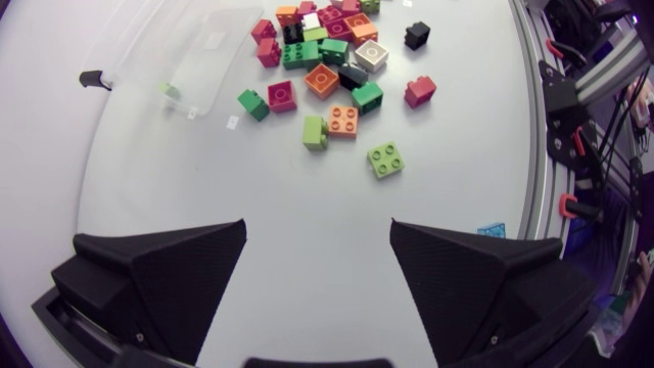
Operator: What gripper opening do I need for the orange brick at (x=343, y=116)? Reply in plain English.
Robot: Maybe 31 mm.
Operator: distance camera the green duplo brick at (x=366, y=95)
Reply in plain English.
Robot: It's about 244 mm away.
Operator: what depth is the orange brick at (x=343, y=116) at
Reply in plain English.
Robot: I'd estimate 257 mm.
